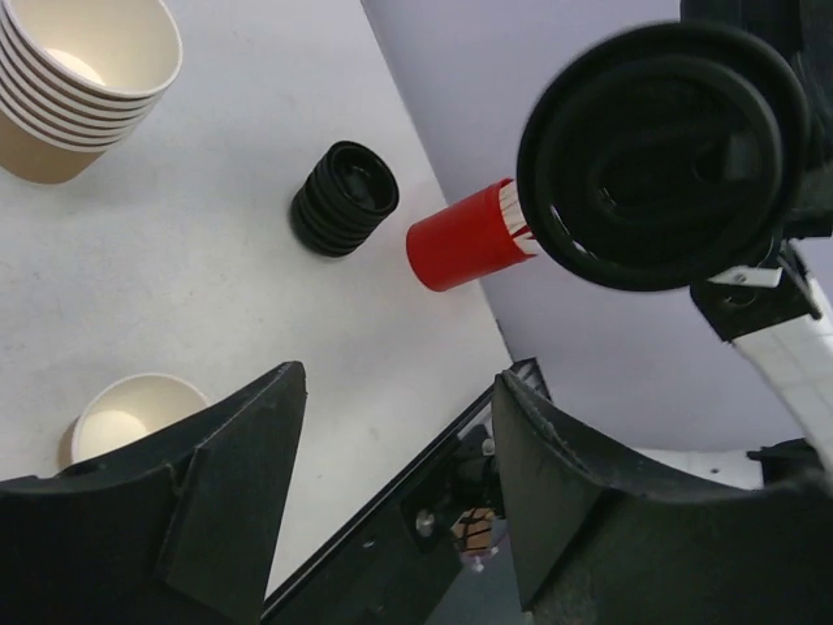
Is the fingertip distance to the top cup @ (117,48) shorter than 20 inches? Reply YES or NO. YES
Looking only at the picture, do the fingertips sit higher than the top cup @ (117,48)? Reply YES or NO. NO
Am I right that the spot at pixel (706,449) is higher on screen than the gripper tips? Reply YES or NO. NO
